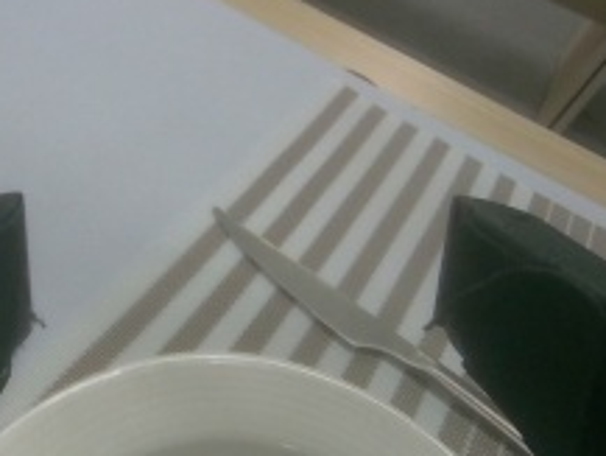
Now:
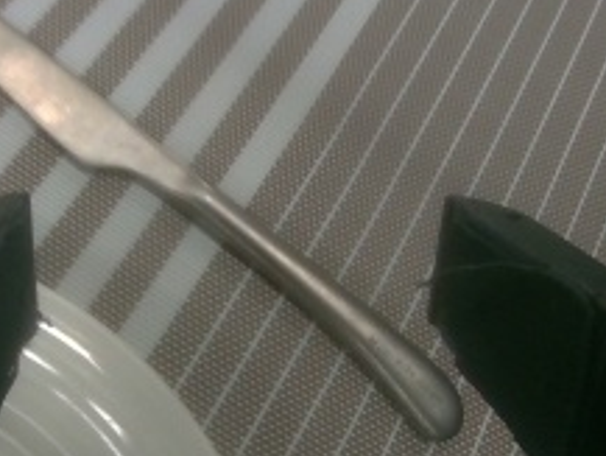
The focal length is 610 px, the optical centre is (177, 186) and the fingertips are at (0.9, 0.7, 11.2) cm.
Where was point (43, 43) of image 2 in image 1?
[309, 267]
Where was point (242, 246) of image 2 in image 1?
[465, 405]
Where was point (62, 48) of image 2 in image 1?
[321, 271]
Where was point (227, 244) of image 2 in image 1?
[454, 405]
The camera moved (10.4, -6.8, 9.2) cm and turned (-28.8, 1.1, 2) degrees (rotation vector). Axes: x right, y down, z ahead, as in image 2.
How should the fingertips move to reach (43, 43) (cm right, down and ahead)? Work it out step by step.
In image 1: (309, 267)
Lens distortion: small
Corrected for the turn = (309, 267) rotated by (28.8, -1.1, -2) degrees = (302, -56)
Shift in x = 302 − 43 = 259 px
Pixels from centre = 302 − 177 = 125 px
Depth = (focal length × move right − pixels from centre × move ahead) ÷ shift = (610 × 10.4 − 125 × 9.2) ÷ 259 = (6344 − 1150) ÷ 259 = 5194 ÷ 259 = 20.1 cm
Right of the camera = (x − centre x) × depth ÷ focal length = (43 − 177) × 20.1 ÷ 610 = -4.4 cm
Down from the camera = (y − centre y) × depth ÷ focal length = (43 − 186) × 20.1 ÷ 610 = -4.7 cm
From the fingertips = (right, down, depth) − fingertips = (-4.4, -4.7, 20.1) − (0.9, 0.7, 11.2) = (-5.3, -5.4, 8.9) cm
Would the fingertips close on that exact spot? no
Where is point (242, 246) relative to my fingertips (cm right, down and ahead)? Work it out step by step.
In image 1: (465, 405)
Lens distortion: small
Corrected for the turn = (465, 405) rotated by (28.8, -1.1, -2) degrees = (440, 79)
Shift in x = 440 − 242 = 198 px
Pixels from centre = 440 − 177 = 263 px
Depth = (focal length × move right − pixels from centre × move ahead) ÷ shift = (610 × 10.4 − 263 × 9.2) ÷ 198 = (6344 − 2419.6) ÷ 198 = 3924.4 ÷ 198 = 19.8 cm
Right of the camera = (x − centre x) × depth ÷ focal length = (242 − 177) × 19.8 ÷ 610 = 2.1 cm
Down from the camera = (y − centre y) × depth ÷ focal length = (246 − 186) × 19.8 ÷ 610 = 1.9 cm
From the fingertips = (right, down, depth) − fingertips = (2.1, 1.9, 19.8) − (0.9, 0.7, 11.2) = (1.2, 1.2, 8.6) cm
Would the fingertips close on that exact spot? no
